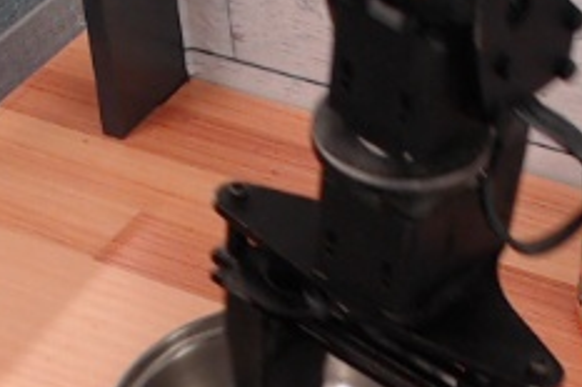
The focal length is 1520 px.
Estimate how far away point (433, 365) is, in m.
0.374
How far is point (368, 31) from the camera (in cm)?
31.2
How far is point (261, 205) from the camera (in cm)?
38.2
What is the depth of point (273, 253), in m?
0.386
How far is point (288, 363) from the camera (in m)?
0.406
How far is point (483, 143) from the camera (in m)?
0.334
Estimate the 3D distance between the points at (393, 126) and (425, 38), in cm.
2.4
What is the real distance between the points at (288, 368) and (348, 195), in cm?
7.7
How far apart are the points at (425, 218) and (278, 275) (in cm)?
6.2
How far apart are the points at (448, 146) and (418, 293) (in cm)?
4.1
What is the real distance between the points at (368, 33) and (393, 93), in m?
0.013
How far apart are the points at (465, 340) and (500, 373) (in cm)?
1.3
